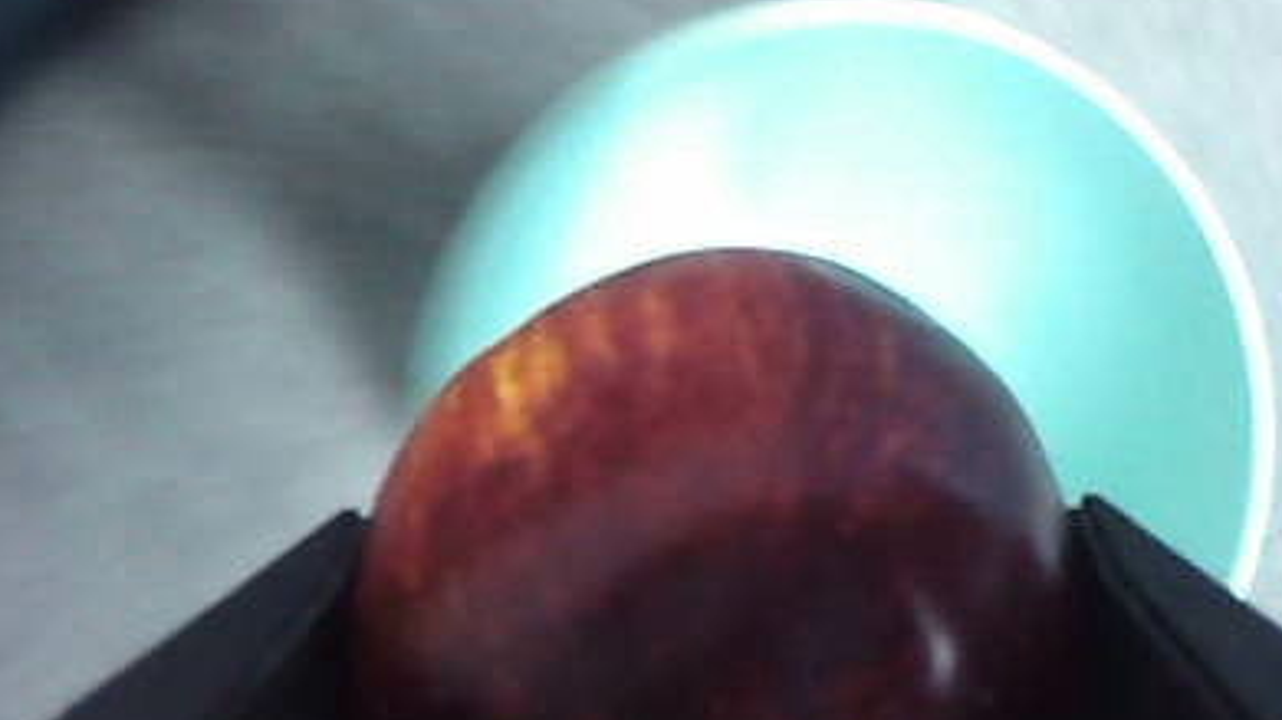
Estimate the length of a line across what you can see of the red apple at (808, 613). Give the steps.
True size: about 5.2 cm
Edges: (353, 613), (1083, 613)
Size in pixels = 1083 - 353 = 730 px
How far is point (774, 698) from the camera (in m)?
0.096
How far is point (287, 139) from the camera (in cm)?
25.1
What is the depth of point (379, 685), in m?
0.104
